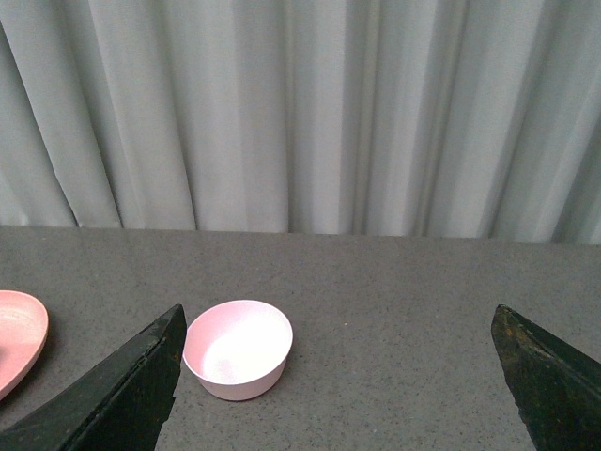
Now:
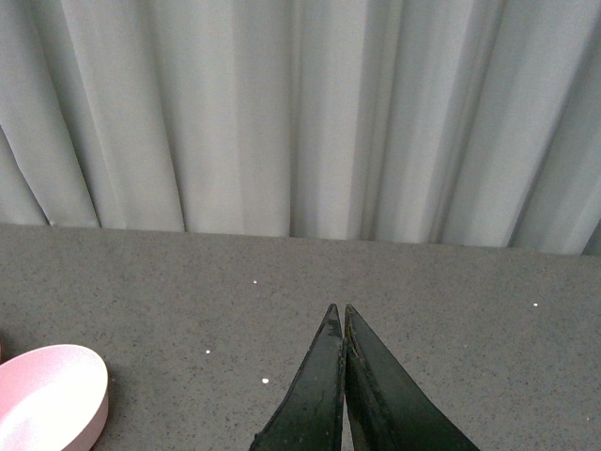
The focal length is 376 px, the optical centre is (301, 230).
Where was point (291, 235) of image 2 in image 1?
[290, 231]
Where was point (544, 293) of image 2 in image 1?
[510, 274]
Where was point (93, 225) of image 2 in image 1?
[116, 226]
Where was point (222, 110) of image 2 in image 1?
[227, 122]
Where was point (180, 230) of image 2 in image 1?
[192, 229]
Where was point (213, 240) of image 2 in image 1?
[221, 236]
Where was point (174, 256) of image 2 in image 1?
[187, 249]
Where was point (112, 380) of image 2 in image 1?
hidden
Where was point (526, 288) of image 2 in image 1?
[495, 271]
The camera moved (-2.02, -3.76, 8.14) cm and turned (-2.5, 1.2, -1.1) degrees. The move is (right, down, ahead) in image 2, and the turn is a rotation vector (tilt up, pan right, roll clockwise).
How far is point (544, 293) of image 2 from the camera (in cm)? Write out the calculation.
Match in image 1: (510, 274)
Lens distortion: small
Without the rotation = (510, 274) rotated by (2.5, -1.2, 1.1) degrees = (498, 261)
Disparity in x = 498 - 544 = -46 px
Pixels from centre = 498 - 301 = 197 px
Depth = (focal length × move right - pixels from centre × move ahead) / disparity = (376 × (-2.02) - 197 × 8.14) / (-46) = (-759.52 - 1603.58) / (-46) = -2363.1 / (-46) = 51.4 cm
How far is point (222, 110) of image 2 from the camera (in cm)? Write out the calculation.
Match in image 1: (227, 122)
Lens distortion: small
Without the rotation = (227, 122) rotated by (2.5, -1.2, 1.1) degrees = (220, 102)
Disparity in y = 102 - 110 = -8 px, too small to triangulate
Depth by eye ≈ 49.8 cm
